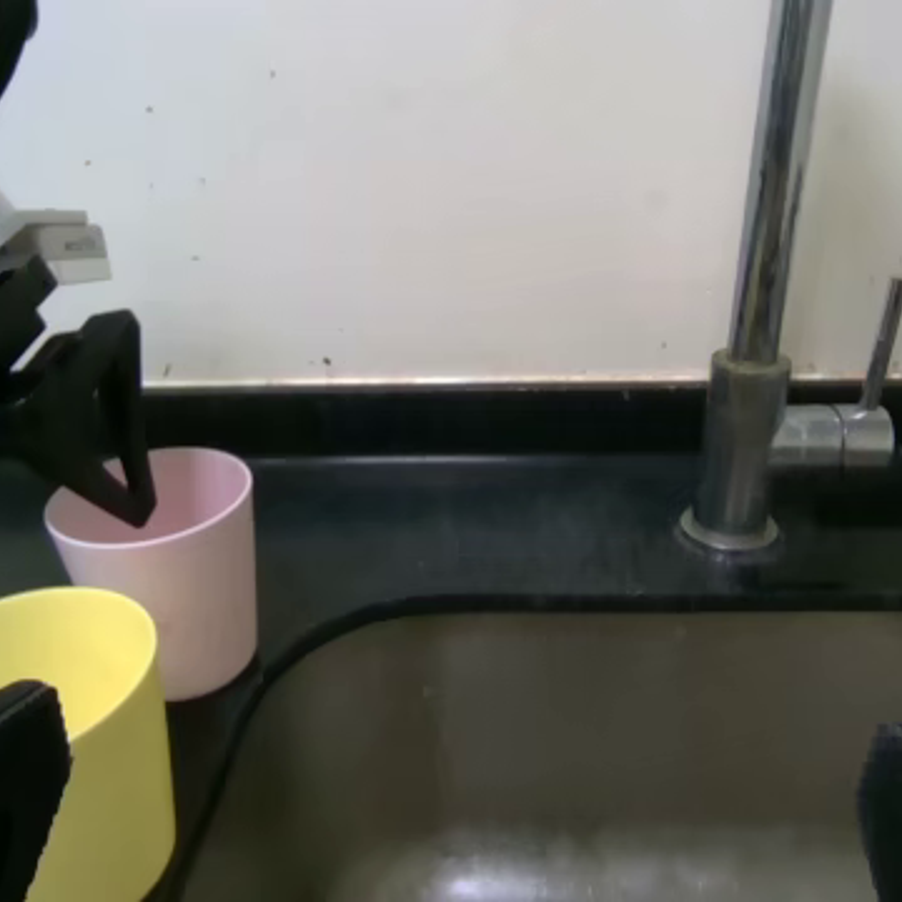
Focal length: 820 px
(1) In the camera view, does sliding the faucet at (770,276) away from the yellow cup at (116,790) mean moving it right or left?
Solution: right
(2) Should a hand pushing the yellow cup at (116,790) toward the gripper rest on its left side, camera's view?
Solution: yes
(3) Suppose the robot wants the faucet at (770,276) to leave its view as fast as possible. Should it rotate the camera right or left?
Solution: left
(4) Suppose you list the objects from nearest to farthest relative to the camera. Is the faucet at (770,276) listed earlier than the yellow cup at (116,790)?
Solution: no
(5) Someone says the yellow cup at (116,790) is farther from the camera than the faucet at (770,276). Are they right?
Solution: no
